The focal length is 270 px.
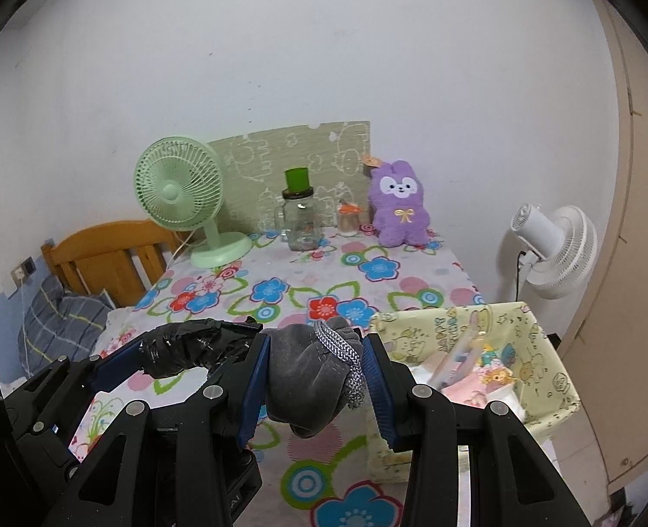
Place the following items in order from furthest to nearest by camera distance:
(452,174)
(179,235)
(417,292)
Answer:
1. (179,235)
2. (452,174)
3. (417,292)

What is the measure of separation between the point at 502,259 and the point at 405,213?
485 mm

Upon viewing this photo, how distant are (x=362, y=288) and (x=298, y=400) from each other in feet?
1.241

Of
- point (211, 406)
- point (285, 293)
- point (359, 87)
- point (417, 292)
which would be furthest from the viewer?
point (359, 87)

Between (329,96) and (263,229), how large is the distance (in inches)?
16.33

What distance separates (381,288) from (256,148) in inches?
18.78

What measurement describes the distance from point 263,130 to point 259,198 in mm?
191

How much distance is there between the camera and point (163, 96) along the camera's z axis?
1.778 ft

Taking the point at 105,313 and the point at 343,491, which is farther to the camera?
the point at 105,313

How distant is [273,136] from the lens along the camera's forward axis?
24.46 inches

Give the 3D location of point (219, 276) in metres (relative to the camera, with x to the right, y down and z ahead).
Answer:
(-0.235, 0.027, 0.564)

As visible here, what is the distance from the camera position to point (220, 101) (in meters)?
0.568

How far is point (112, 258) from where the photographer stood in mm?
771

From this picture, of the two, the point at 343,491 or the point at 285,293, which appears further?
the point at 285,293

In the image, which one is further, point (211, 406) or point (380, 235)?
point (380, 235)

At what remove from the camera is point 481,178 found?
64.4 centimetres

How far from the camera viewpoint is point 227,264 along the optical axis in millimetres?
604

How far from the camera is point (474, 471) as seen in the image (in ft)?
0.174

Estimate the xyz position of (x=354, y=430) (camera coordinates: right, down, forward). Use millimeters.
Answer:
(34, 182, 248)

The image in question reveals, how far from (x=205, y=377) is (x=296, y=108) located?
616 millimetres

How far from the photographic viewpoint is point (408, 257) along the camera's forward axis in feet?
1.812

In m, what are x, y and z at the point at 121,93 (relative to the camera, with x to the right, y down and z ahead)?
(-0.619, -0.537, 0.512)

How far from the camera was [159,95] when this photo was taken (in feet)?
1.764
